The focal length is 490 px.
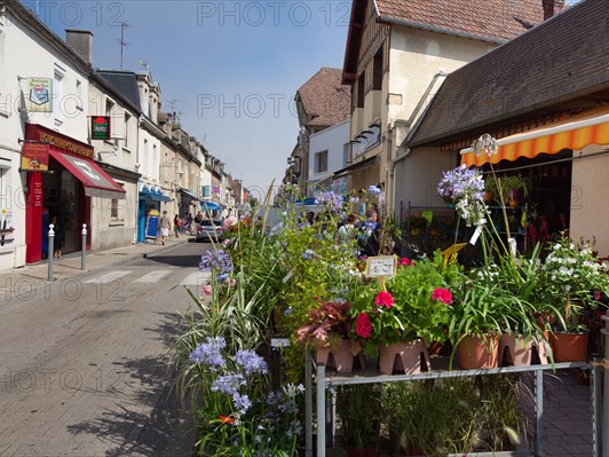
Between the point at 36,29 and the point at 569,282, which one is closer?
the point at 569,282

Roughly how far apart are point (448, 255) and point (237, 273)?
1.90 meters

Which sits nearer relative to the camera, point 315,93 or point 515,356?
point 515,356

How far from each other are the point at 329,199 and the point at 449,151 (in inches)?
374

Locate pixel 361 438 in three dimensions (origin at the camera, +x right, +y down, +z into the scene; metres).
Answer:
(0.36, 1.31, 3.10)

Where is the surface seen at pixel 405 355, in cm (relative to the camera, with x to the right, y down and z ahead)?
(54, 68, 265)

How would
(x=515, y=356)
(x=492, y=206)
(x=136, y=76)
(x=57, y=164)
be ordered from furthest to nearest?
1. (x=136, y=76)
2. (x=57, y=164)
3. (x=492, y=206)
4. (x=515, y=356)

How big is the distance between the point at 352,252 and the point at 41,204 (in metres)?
13.0

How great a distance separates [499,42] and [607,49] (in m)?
8.41

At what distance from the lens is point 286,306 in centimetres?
379

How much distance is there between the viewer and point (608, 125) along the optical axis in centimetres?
412

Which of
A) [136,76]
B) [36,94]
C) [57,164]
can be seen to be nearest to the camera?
[36,94]

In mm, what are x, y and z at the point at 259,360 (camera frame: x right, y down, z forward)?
(-293, 856, 3216)

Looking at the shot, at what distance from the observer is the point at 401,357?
266 cm

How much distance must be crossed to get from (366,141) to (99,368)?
1270 cm

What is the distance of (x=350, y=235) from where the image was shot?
13.0 feet

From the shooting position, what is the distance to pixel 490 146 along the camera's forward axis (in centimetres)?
390

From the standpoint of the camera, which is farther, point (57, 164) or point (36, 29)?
point (57, 164)

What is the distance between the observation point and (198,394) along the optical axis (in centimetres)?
402

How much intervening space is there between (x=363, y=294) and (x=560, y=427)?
2.13m

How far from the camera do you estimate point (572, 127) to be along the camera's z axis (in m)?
4.51

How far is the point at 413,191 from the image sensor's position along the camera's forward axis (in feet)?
43.0

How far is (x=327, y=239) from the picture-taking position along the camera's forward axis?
3.65 m
